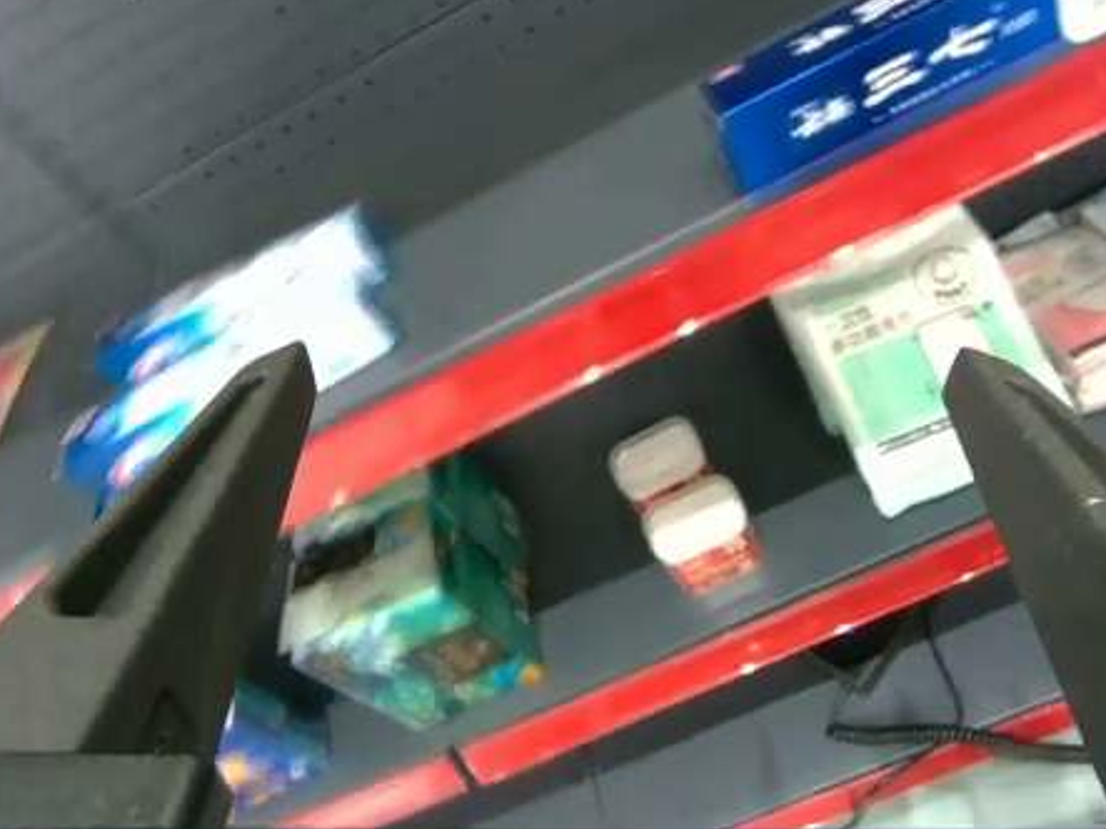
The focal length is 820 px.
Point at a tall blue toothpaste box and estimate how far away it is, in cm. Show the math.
Position in the image: (949, 31)
Opposite edges: (859, 0), (922, 122)
Apparent size = sqrt((922 - 859)^2 + (122 - 0)^2) = 137 px
Actual size ≈ 6.3 cm
Depth = focal length * actual size / apparent size = 820 * 6.3 / 137 = 37.7 cm
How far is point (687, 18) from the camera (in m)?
0.54
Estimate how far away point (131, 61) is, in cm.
56.6
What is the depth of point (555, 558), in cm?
79.5
